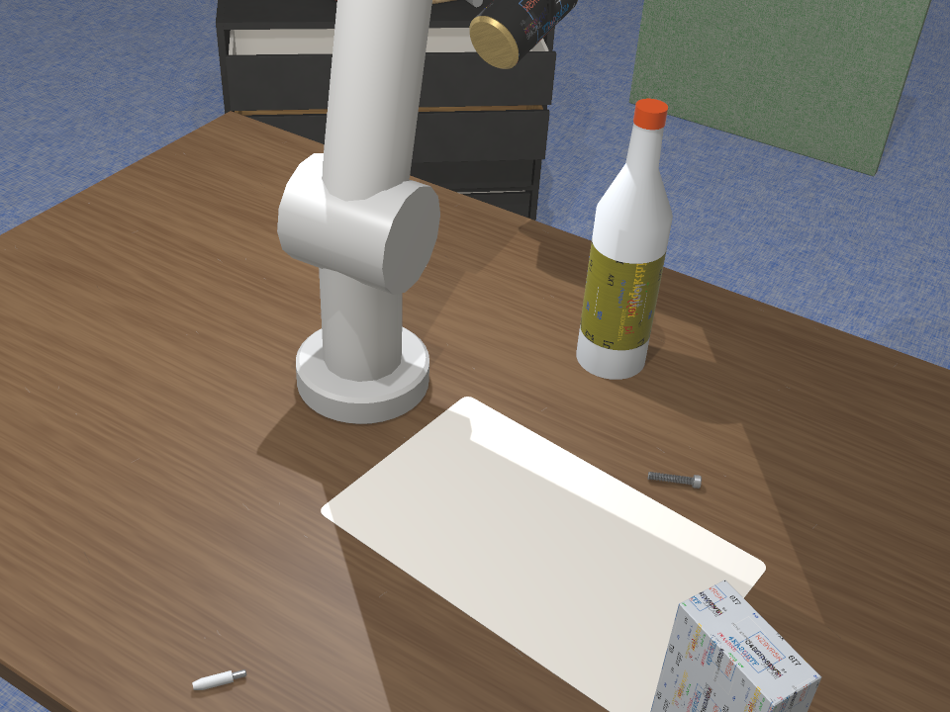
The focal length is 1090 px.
Checking: how far is the surface at (879, 243) from my camera right now? Roughly is fine. Answer: 316 centimetres
please estimate depth for the surface at (34, 648)
Roughly is fine. Answer: 88 centimetres
Quick one: depth of the bolt at (677, 479)? Roughly is fine. Answer: 105 centimetres
What is the depth value of the bottle at (627, 255)? Roughly is fine. Answer: 107 centimetres
